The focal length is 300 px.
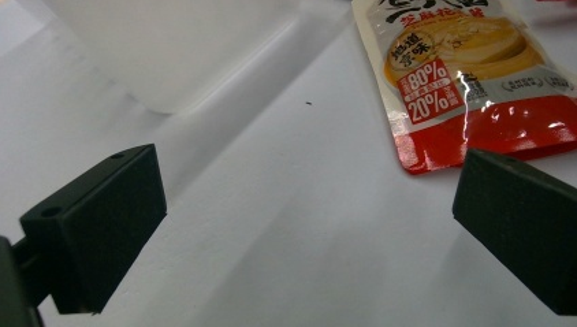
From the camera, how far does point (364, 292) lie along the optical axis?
0.384 ft

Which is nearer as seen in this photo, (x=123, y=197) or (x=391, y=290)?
(x=123, y=197)

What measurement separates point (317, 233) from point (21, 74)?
0.269m

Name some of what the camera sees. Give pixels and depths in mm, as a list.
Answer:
- sauce pack (462, 81): 136 mm
- bin (177, 45): 146 mm

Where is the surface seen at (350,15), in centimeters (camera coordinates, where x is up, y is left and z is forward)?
(10.2, -4.3, 20.3)

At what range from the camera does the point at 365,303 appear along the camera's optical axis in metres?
0.115

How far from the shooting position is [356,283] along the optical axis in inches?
4.69

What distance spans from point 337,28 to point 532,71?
0.113 meters

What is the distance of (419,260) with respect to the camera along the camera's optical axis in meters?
0.120

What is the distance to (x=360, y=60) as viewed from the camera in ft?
0.591

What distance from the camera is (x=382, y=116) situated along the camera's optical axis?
0.157 m

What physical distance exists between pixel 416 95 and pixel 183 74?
122mm

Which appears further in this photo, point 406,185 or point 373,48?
point 373,48

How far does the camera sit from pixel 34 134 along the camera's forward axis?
0.195 metres

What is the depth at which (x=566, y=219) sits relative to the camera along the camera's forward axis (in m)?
0.059

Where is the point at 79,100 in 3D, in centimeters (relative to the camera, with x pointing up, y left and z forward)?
(4.4, 14.7, 20.6)

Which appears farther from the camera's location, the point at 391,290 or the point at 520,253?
the point at 391,290
